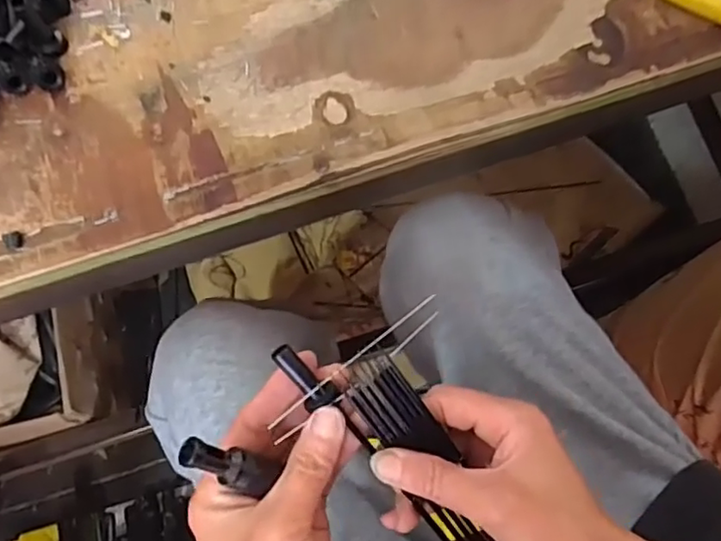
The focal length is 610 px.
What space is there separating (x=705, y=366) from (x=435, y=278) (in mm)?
438

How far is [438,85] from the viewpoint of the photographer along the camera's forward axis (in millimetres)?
394

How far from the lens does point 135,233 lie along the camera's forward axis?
377 mm

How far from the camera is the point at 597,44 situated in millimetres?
391

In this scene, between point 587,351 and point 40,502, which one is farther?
point 40,502

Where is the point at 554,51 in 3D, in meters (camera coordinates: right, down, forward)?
(0.120, -0.132, 0.393)

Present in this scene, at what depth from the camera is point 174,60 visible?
41.4 centimetres

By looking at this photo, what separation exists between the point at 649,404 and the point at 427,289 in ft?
0.588

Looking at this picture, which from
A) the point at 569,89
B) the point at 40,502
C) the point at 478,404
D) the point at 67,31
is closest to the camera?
the point at 478,404

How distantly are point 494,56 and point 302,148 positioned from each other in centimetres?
13.1

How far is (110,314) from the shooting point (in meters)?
1.127

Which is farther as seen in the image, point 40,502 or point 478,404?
point 40,502

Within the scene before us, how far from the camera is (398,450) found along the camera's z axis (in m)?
0.290

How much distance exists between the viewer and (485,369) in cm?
42.0

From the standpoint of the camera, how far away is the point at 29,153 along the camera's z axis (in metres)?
0.399

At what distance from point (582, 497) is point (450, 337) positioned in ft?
0.573

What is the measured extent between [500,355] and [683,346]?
43.4 centimetres

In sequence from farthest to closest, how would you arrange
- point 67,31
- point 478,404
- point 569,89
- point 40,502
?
point 40,502 > point 67,31 > point 569,89 > point 478,404

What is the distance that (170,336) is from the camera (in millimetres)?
440

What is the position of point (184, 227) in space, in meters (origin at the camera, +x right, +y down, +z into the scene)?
(-0.103, -0.023, 0.380)

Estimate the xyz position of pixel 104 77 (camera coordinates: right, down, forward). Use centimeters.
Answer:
(-15.6, -11.6, 41.3)

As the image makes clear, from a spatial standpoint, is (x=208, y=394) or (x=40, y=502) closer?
(x=208, y=394)

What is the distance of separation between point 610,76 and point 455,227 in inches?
5.22
